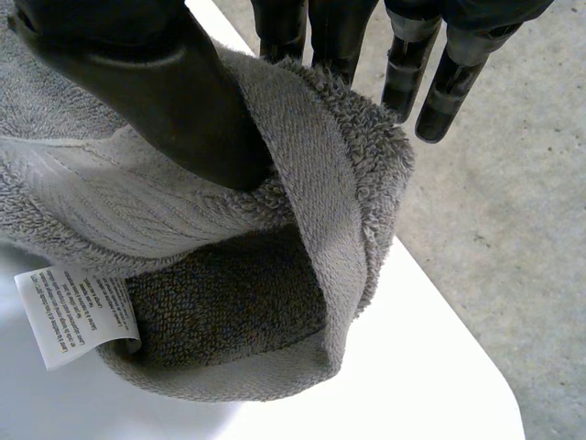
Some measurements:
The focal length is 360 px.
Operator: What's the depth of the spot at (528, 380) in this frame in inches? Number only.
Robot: 23.0
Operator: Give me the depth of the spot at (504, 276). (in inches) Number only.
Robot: 22.7
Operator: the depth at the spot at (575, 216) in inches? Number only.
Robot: 20.7
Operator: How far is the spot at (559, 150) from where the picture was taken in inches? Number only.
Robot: 20.5
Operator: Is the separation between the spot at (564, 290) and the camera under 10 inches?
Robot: no
